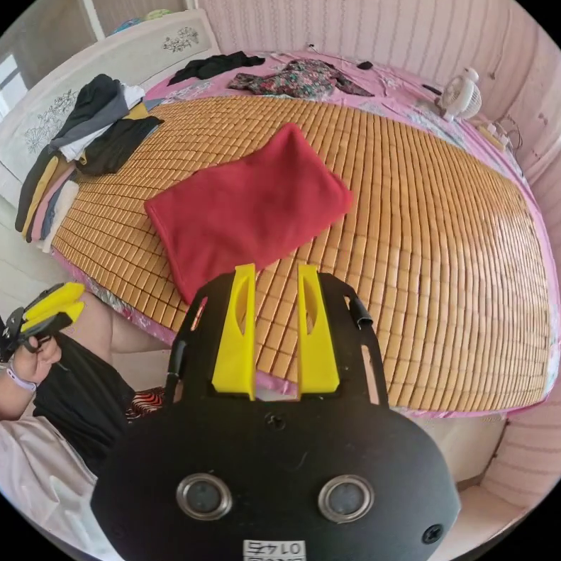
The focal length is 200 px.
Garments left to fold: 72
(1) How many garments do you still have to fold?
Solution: 72 garments
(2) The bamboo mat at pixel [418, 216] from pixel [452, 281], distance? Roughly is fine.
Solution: 17 cm.
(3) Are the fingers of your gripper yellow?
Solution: Yes, they are yellow.
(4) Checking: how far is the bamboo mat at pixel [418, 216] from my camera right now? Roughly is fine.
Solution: 40 cm.
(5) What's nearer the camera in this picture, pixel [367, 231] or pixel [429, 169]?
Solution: Pixel [367, 231].
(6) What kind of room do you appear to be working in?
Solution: A bedroom
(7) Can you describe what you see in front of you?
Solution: A red cloth lies on a tan slatted mat that covers most of a bed, with a pile of clothes to the left and more garments toward the far edge. A small white fan stands at the far right, near pink curtain-like fabric. A person is partly visible at the lower left, holding a black and yellow gripper.
